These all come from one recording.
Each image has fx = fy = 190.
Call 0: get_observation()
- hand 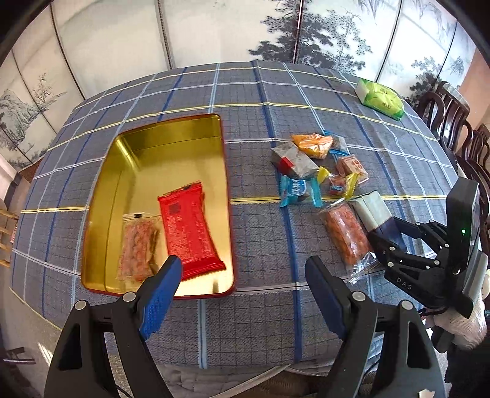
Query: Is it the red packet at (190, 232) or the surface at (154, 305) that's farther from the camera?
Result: red packet at (190, 232)
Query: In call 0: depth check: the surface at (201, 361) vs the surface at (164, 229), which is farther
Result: surface at (164, 229)
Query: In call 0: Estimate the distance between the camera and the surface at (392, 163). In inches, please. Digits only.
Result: 10.8
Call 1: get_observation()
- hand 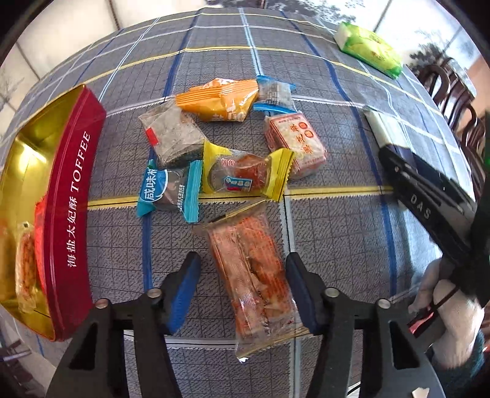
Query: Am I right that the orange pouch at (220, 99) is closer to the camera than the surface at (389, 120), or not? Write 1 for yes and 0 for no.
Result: 1
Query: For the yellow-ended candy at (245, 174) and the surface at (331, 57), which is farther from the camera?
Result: surface at (331, 57)
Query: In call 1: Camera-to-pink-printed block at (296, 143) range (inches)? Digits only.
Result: 4.9
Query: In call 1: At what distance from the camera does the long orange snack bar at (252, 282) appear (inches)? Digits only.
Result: 4.1
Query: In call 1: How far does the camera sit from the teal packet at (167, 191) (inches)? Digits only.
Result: 4.3
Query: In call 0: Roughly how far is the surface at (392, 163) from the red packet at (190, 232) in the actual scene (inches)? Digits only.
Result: 14.7
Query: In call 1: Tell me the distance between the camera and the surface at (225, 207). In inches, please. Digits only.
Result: 5.3
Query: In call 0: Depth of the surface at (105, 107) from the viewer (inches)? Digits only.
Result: 14.7
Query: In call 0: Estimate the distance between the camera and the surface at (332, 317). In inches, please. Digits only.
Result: 2.6
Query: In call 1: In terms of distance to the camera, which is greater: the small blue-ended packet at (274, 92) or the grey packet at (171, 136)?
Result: small blue-ended packet
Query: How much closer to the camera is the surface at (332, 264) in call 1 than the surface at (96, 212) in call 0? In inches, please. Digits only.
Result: 2.3
